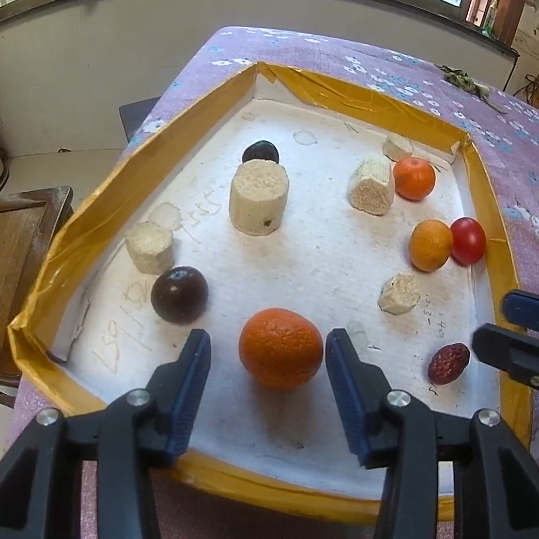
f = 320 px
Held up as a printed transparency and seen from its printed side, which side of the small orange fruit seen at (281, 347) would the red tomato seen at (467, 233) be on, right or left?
right
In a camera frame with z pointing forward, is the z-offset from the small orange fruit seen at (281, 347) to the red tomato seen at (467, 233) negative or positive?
positive
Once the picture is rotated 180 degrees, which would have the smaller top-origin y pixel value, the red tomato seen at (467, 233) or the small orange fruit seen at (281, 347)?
the small orange fruit
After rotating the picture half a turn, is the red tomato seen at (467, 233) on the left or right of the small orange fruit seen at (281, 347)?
left
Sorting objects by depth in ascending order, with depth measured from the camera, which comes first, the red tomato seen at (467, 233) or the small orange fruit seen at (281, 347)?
the small orange fruit
